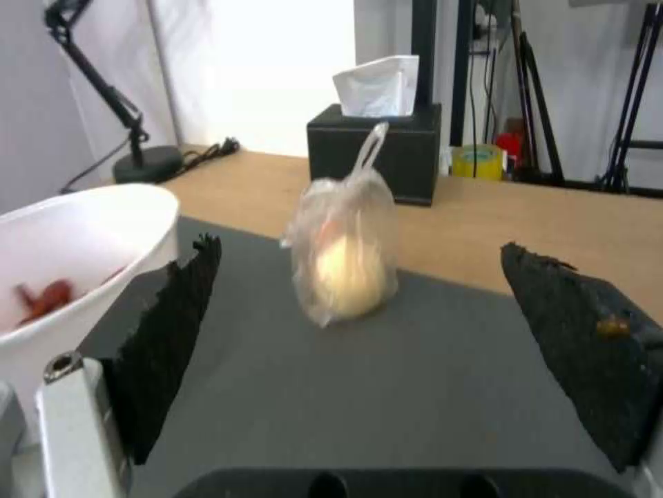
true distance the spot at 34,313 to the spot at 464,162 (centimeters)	94
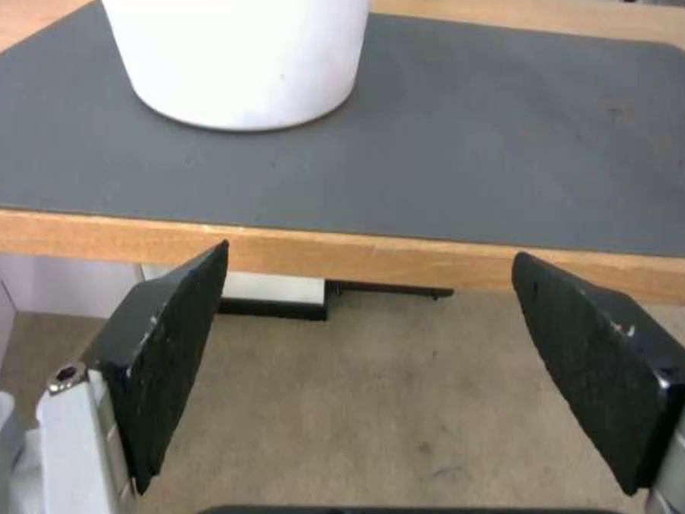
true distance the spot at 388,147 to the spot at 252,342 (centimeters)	90
